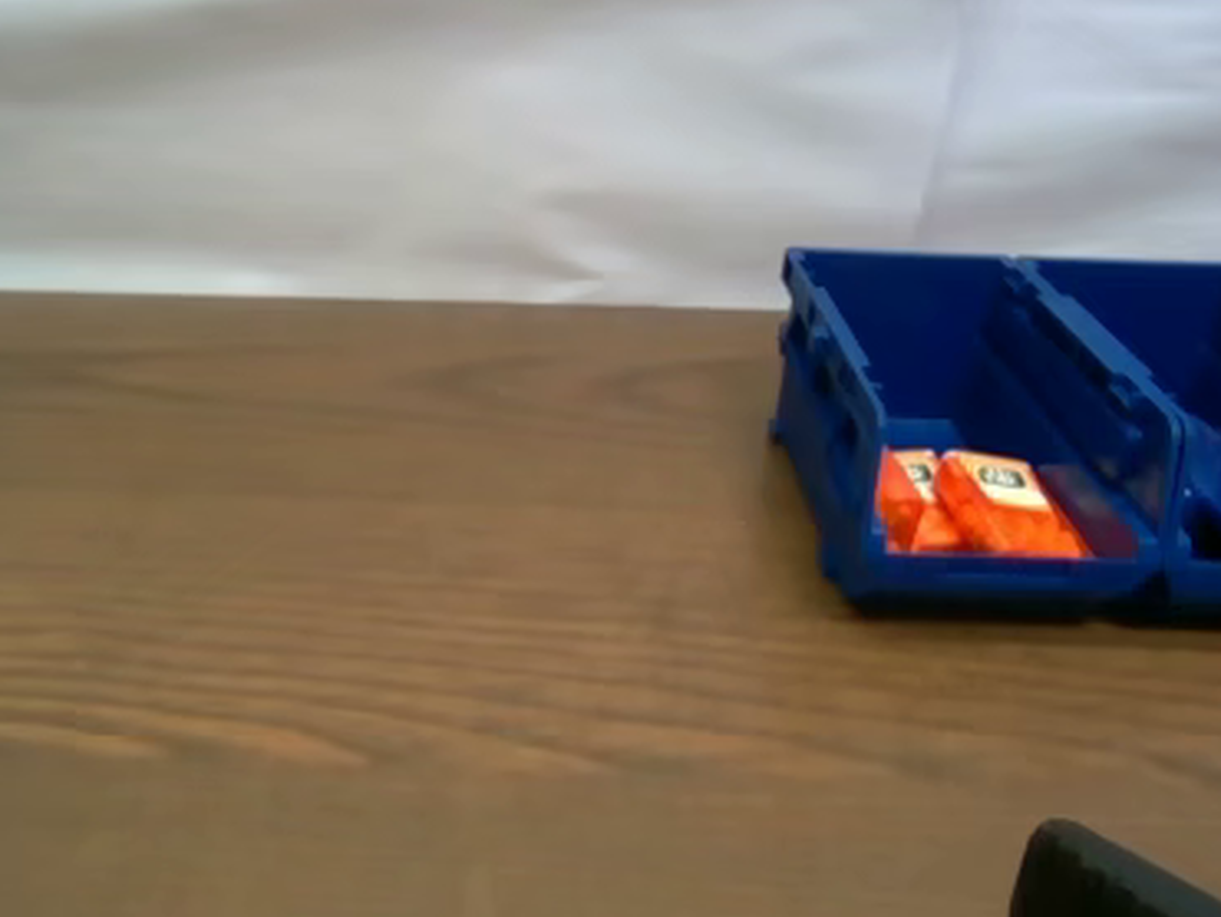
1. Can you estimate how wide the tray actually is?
Approx. 0.149 meters.
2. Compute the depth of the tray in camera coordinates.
Approx. 0.456 meters.
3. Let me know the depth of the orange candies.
Approx. 0.384 meters.
